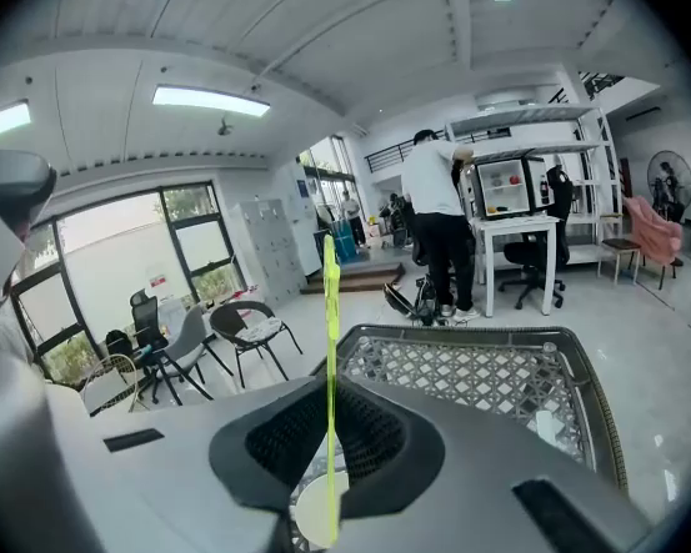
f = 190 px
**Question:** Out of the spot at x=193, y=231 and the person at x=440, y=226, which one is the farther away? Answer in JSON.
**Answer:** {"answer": "spot at x=193, y=231"}

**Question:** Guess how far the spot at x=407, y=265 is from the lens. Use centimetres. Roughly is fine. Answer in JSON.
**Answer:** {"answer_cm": 310}

